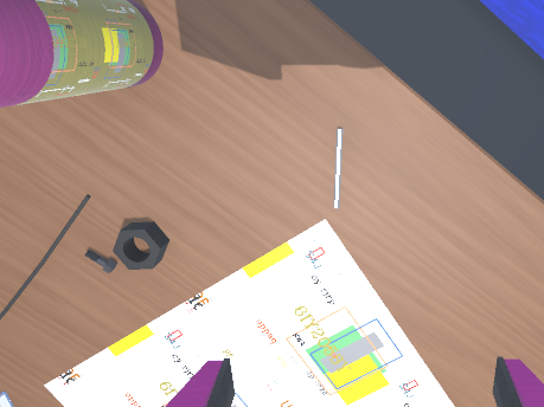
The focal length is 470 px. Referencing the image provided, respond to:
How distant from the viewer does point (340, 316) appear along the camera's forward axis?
1.239 feet

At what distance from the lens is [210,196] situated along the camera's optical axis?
368 mm

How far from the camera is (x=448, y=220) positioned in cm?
33.4

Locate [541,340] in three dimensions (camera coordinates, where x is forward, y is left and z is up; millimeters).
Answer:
(349, -217, -111)

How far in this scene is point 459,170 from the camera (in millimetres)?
321

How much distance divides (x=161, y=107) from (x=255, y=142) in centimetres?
7.1

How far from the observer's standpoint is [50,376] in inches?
17.85

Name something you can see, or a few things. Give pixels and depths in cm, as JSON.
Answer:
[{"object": "bolt", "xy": [102, 262], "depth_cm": 39.6}, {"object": "nut", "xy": [133, 252], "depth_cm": 38.7}]

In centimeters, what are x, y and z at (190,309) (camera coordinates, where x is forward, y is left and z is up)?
(40.3, 6.3, -8.6)

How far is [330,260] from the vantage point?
0.364 m

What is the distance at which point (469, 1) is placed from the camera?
1.080 metres

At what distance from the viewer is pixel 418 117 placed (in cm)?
31.5
